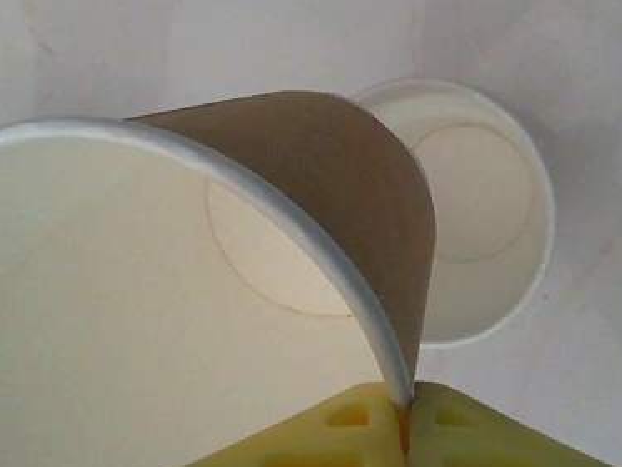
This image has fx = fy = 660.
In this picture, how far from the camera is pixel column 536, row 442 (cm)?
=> 7.3 cm
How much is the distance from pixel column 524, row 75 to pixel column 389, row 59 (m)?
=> 0.069 m
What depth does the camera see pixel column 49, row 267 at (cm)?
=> 13.6 cm
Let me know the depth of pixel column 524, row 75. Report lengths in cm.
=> 30.1 cm
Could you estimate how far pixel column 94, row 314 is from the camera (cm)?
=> 14.4 cm
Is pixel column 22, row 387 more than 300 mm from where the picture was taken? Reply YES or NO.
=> NO
